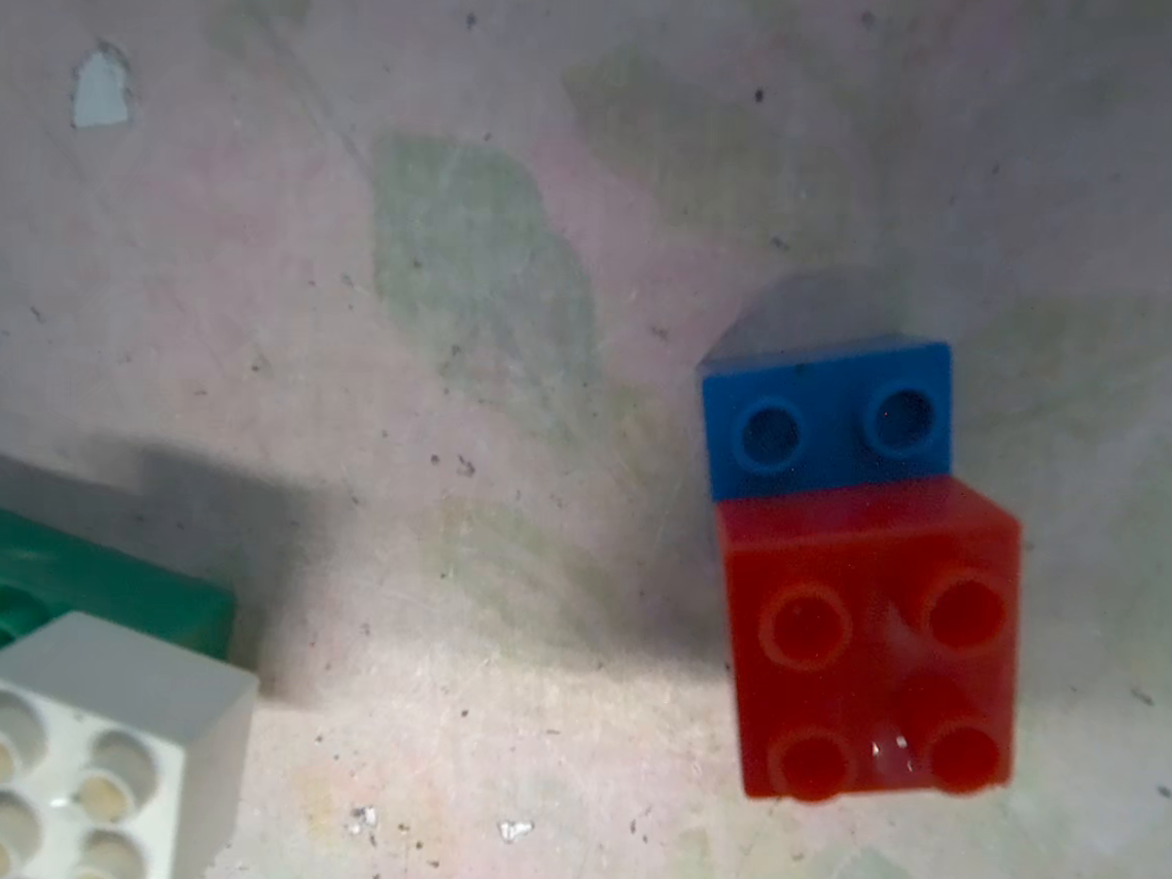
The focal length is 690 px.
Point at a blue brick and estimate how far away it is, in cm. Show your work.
Location: (828, 418)
Opposite edges: (705, 431), (950, 402)
Size in pixels = √((950 - 705)² + (431 - 402)²) = 247 px
True size ≈ 3.0 cm
Depth = focal length · true size / size in pixels = 690 · 3.0 / 247 = 8.4 cm
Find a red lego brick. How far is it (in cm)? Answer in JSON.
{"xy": [869, 576], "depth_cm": 7.7}
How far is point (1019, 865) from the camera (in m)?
0.127
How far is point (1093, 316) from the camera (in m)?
0.102
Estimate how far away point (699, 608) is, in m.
0.121
